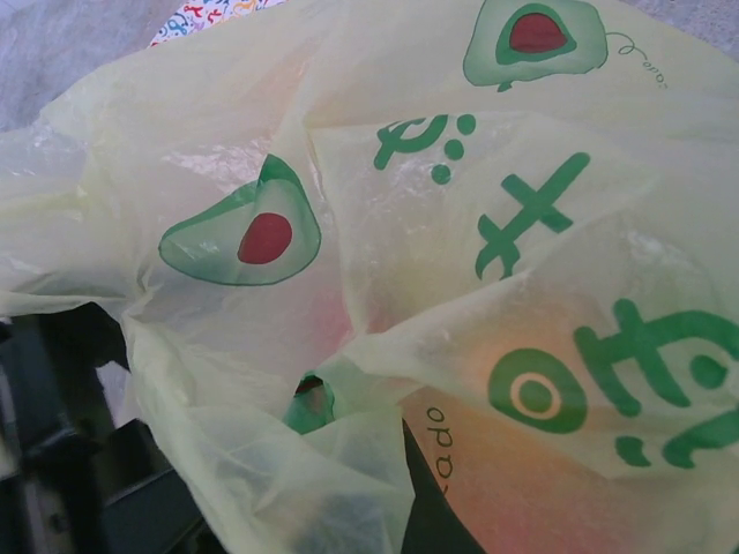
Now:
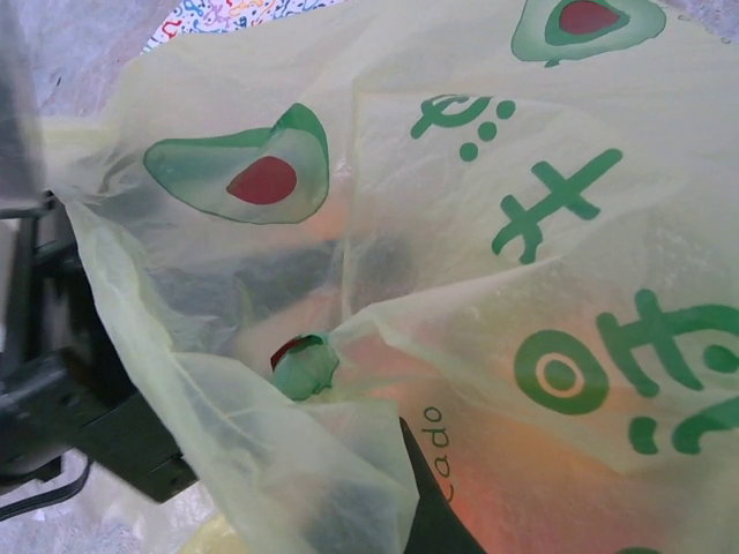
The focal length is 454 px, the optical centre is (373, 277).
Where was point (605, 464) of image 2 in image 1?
[560, 453]
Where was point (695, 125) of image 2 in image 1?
[651, 116]
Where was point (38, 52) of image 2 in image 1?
[40, 77]
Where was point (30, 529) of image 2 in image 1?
hidden
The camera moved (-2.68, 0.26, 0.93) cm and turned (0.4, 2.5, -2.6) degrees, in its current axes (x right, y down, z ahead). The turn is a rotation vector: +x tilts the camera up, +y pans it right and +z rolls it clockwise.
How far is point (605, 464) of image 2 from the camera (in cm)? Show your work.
Same point in image 1: (560, 453)
Lens distortion: small
With the camera's turn undone = (560, 453) rotated by (-0.4, -2.5, 2.6) degrees = (530, 461)
Disparity in x = 530 - 605 = -75 px
Pixels from centre = 530 - 373 = 157 px
Depth = (focal length * move right - pixels from centre * move ahead) / disparity = (454 * (-2.68) - 157 * 0.93) / (-75) = (-1216.72 - 146.01) / (-75) = -1362.73 / (-75) = 18.2 cm
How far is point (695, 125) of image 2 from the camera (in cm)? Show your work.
Same point in image 1: (651, 116)
Lens distortion: small
With the camera's turn undone = (651, 116) rotated by (-0.4, -2.5, 2.6) degrees = (631, 136)
Disparity in x = 631 - 695 = -64 px
Pixels from centre = 631 - 373 = 258 px
Depth = (focal length * move right - pixels from centre * move ahead) / disparity = (454 * (-2.68) - 258 * 0.93) / (-64) = (-1216.72 - 239.94) / (-64) = -1456.66 / (-64) = 22.8 cm
